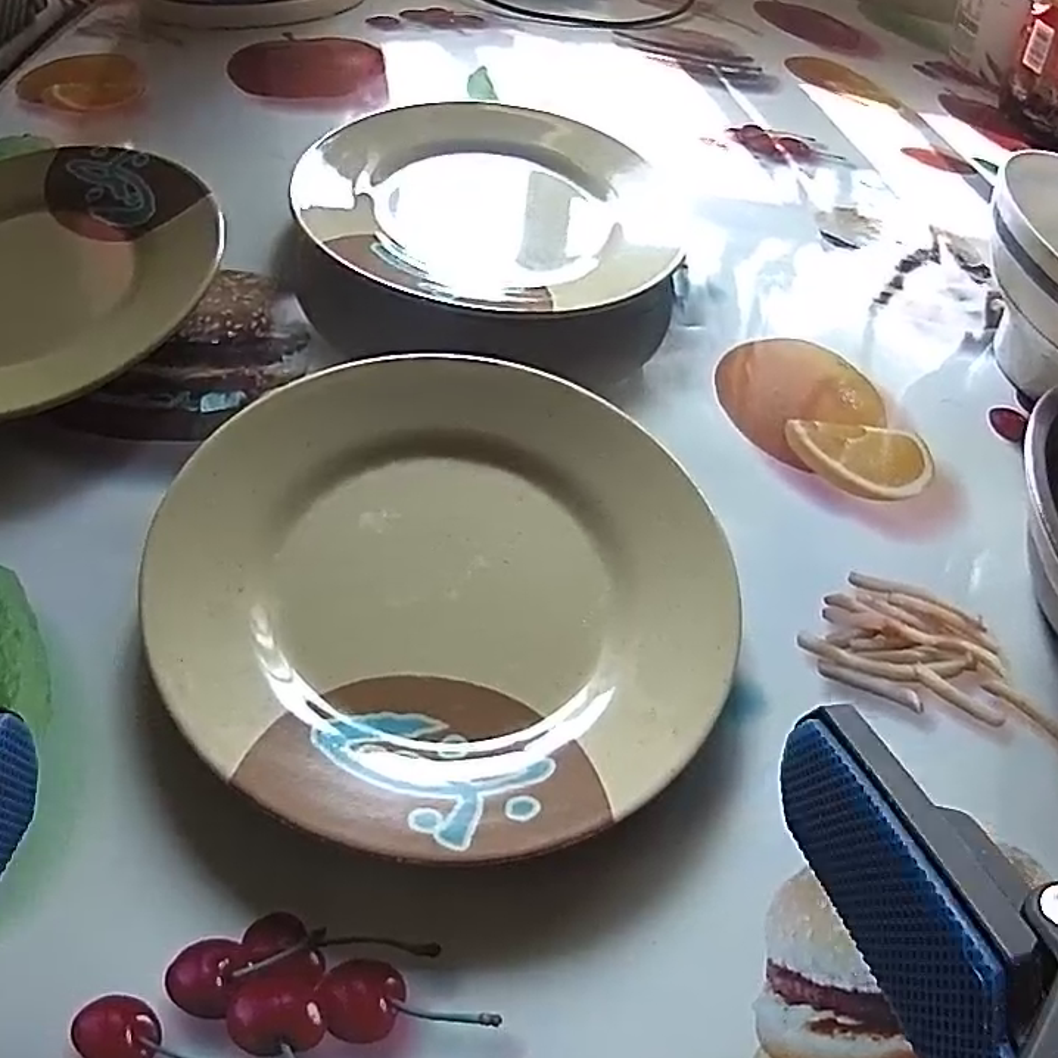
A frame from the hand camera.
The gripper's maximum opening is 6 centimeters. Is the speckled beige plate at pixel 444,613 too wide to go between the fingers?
yes
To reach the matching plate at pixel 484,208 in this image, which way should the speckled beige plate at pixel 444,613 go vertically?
up
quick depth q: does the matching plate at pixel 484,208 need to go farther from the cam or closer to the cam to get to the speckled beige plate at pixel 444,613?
closer
